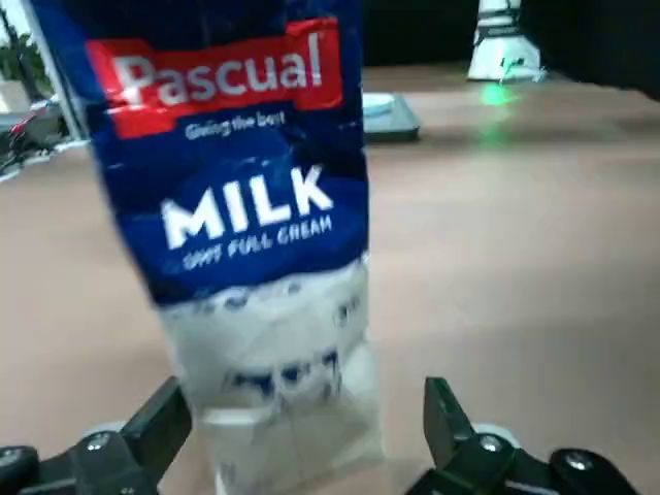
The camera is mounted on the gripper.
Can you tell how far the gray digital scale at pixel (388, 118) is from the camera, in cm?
~75 cm.
